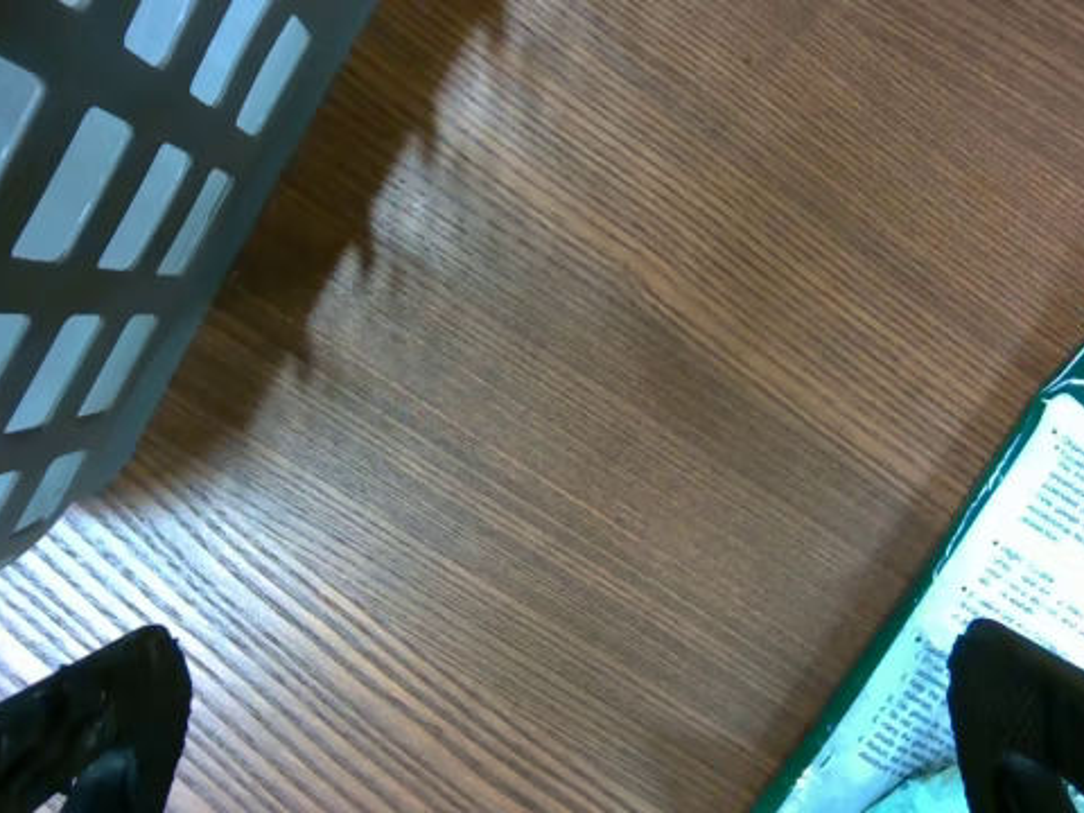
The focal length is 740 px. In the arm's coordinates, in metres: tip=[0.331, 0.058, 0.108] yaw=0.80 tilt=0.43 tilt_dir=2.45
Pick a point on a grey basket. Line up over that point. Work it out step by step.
Grey basket: at (75, 127)
Spot straight below the gripper: (583, 512)
Offset right in the image ≈ -0.086 m
Offset up in the image ≈ 0.080 m
Image right, in the arm's axes = (cos(yaw), sin(yaw)) = (cos(0.80), sin(0.80)) = (0.697, 0.717)
Image up, in the arm's axes = (-sin(yaw), cos(yaw)) = (-0.717, 0.697)
Move = offset right * image right + offset up * image up = -0.086 * (0.697, 0.717) + 0.080 * (-0.717, 0.697) = (-0.117, -0.006) m
Goal = tip + move = (0.331, 0.058) + (-0.117, -0.006) = (0.214, 0.052) m
Distance to move = sqrt((-0.117)^2 + (-0.006)^2) = 0.117 m
Lined up to begin with (within 0.02 m)? 0.117 >= 0.02, so no
